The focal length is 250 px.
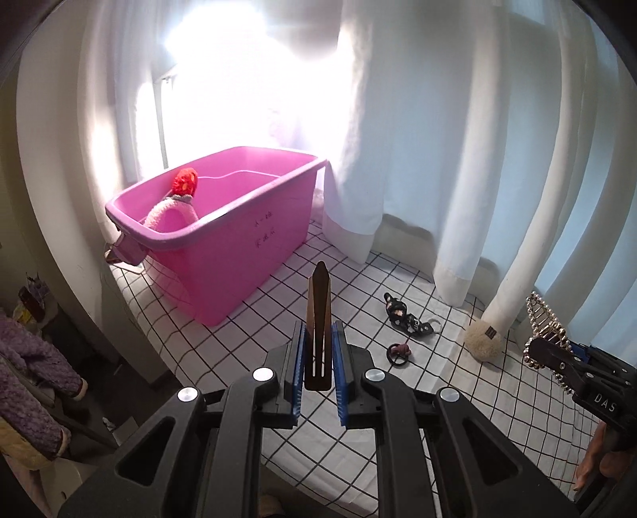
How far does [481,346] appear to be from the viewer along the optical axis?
31.7cm

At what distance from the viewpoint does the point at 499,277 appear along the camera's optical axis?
0.392 metres

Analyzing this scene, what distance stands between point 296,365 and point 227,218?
0.216m

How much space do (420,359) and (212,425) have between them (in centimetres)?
34.5

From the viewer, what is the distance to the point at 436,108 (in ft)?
1.059

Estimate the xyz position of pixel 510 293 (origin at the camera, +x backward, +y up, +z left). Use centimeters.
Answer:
(-30.2, -4.3, -30.4)

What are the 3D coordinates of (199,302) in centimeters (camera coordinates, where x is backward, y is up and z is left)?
(-30.6, -4.9, 16.4)

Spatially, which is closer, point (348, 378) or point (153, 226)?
point (348, 378)

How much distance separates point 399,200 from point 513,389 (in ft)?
1.387

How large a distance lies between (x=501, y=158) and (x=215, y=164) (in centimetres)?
53.7

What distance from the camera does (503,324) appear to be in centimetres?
32.4

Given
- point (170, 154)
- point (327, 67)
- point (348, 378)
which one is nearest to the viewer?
point (348, 378)

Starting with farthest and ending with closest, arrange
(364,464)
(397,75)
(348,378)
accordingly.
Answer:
(397,75)
(364,464)
(348,378)

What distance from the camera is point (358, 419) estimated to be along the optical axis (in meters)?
0.065

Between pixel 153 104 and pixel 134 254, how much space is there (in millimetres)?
500

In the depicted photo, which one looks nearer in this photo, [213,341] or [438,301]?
[213,341]

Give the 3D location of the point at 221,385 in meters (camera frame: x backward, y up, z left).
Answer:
(-0.284, -0.160, 0.132)

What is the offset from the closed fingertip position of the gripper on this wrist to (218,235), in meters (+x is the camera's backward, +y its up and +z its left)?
(-0.141, 0.071, 0.119)

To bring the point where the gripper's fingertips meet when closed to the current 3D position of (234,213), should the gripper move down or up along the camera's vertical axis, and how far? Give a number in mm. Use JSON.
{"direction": "up", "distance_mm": 96}

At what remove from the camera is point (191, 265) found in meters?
0.258

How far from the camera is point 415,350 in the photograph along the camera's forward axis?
34.8 cm

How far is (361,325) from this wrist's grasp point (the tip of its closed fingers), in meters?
0.267

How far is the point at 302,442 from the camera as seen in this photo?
0.239 meters

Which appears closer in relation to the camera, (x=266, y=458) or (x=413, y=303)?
(x=266, y=458)

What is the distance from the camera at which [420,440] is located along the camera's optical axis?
1.88 inches

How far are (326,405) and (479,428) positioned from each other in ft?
0.882

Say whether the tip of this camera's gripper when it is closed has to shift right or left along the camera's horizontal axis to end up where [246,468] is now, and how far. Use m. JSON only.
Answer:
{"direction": "left", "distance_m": 0.017}
